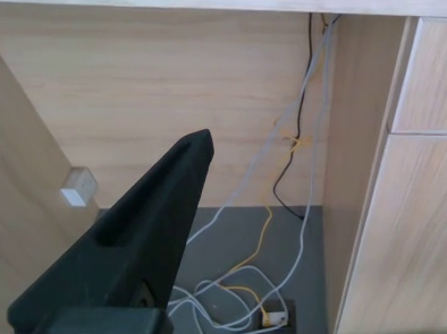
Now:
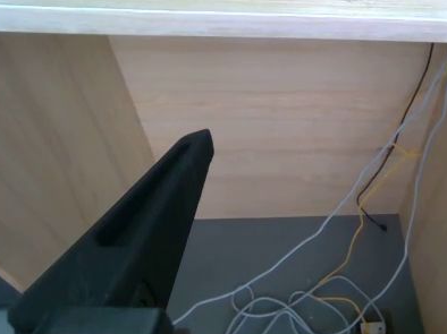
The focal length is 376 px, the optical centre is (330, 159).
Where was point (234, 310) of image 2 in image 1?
hidden
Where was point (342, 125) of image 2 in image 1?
[239, 113]
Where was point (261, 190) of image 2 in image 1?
hidden
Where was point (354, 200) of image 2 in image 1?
[268, 191]
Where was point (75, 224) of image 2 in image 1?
out of view
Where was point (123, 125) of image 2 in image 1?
[4, 109]
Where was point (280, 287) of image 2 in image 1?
[187, 276]
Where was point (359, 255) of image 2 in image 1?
[273, 245]
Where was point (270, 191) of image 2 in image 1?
hidden
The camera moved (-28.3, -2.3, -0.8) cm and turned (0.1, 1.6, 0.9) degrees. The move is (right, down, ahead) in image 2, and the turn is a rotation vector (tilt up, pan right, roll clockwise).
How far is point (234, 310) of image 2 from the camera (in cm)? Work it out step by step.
Match in image 1: hidden, so can't triangulate
Depth ~ 100.4 cm
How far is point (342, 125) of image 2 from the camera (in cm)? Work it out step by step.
Match in image 1: (239, 113)
Lens distortion: small
Corrected for the turn = (239, 113) rotated by (-0.1, -1.6, -0.9) degrees = (227, 115)
Shift in x = 227 - 342 = -115 px
Pixels from centre = 227 - 330 = -103 px
Depth = (focal length * move right - pixels from centre * move ahead) / shift = (376 * (-28.3) - (-103) * (-0.8)) / (-115) = (-10640.8 - 82.4) / (-115) = -10723.2 / (-115) = 93.2 cm
